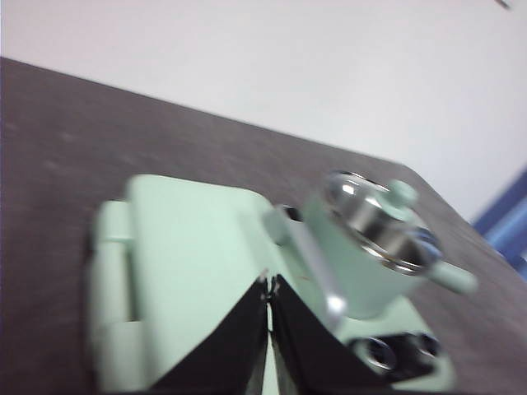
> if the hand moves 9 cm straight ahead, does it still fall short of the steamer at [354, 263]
yes
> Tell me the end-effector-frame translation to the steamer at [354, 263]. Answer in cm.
8.2 cm to the right, 11.8 cm down, 21.6 cm forward
